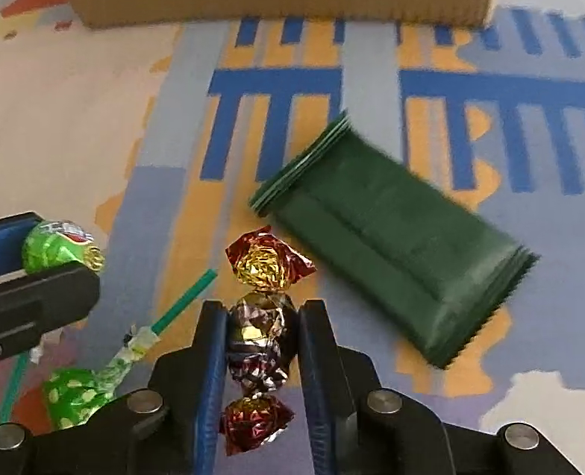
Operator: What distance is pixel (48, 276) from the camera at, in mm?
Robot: 107
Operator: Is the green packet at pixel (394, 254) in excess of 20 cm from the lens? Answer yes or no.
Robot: no
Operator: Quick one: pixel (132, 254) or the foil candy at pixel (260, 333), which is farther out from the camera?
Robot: pixel (132, 254)
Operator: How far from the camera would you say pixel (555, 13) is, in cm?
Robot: 20.1
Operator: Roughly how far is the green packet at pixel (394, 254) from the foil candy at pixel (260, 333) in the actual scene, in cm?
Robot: 5.7
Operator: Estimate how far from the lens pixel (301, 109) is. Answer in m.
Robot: 0.191
